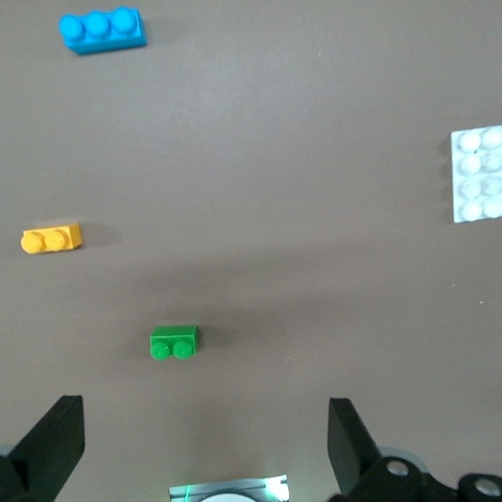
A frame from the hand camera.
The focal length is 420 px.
Which direction would be a mistaken instruction for sliding from the green two-stud brick at <172, 340> over to the yellow block at <65, 237> in this image, right or left?
Right
Would pulling the green two-stud brick at <172, 340> toward the yellow block at <65, 237> mean dragging it to the left in the image?
Yes
